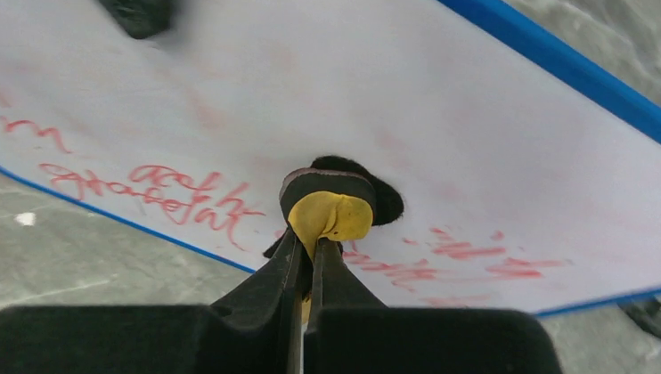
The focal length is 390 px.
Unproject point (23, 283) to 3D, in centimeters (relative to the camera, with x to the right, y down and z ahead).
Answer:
(-18.4, 5.8, 22.6)

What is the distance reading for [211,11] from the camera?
101 millimetres

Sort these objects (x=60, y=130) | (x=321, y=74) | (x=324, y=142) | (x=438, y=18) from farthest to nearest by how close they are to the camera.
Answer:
(x=60, y=130), (x=324, y=142), (x=321, y=74), (x=438, y=18)

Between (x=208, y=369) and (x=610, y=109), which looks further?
(x=610, y=109)

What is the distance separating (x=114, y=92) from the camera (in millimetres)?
135

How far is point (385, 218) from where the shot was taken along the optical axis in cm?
16.4

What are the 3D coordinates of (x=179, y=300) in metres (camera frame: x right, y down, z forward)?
(-0.097, 0.073, 0.246)

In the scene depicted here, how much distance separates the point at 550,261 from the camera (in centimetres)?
16.6

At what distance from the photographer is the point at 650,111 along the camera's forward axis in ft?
0.34

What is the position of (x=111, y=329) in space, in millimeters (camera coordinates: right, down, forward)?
(-18, 12, 32)

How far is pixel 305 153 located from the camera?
14.1 cm

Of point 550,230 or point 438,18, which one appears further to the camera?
point 550,230

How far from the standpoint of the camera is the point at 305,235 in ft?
0.41

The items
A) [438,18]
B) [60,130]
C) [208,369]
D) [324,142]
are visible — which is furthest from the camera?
[60,130]

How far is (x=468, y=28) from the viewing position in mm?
92

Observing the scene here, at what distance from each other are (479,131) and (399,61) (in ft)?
0.11

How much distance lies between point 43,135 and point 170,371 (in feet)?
0.60

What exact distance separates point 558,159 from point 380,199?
2.45 inches

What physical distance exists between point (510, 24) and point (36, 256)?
26.8cm

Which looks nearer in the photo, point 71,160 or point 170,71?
point 170,71

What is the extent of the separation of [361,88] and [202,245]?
0.16 m

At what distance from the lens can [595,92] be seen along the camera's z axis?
101 millimetres

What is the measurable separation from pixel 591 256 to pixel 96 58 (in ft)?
0.65
